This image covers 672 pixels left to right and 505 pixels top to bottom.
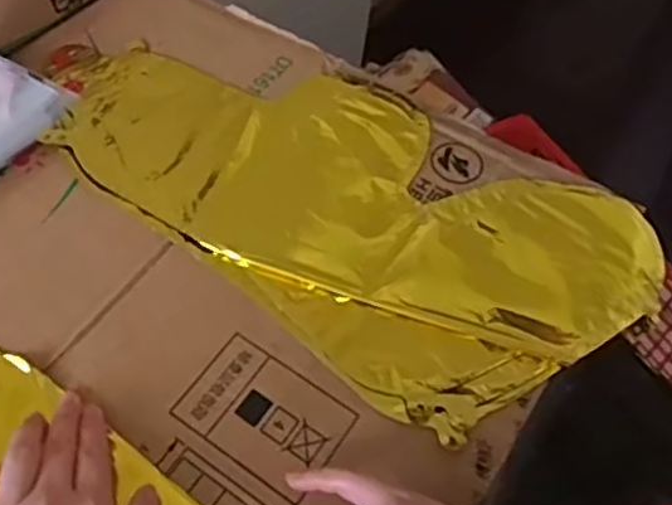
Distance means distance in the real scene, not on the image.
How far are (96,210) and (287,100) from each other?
169 mm

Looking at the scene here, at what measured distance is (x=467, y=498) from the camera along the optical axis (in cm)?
45.2

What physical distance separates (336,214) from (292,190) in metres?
0.036

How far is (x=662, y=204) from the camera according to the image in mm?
2133

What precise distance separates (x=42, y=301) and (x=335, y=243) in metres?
0.192

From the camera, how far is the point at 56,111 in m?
0.555

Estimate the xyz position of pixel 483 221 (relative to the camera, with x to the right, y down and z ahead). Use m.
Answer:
(0.100, -0.022, 0.552)

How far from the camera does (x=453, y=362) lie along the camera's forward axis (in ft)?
1.608

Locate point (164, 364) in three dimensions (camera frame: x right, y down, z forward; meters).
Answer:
(-0.104, 0.067, 0.469)

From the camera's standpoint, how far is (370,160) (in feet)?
1.893

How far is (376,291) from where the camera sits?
1.687 feet

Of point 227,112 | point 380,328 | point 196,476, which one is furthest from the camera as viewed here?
point 227,112

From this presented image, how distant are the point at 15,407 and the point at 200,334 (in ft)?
0.379

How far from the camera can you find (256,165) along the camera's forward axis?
556mm

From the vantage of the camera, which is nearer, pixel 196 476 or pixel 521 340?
pixel 196 476

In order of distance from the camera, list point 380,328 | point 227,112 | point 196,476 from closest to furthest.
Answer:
point 196,476 < point 380,328 < point 227,112

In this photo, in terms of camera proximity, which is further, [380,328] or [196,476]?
[380,328]

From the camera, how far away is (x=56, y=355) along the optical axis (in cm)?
46.1

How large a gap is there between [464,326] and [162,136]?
250 mm

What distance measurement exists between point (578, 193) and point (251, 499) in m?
0.315

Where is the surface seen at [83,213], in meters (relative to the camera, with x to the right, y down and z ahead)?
(-0.172, -0.026, 0.521)

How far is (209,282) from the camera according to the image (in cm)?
50.2
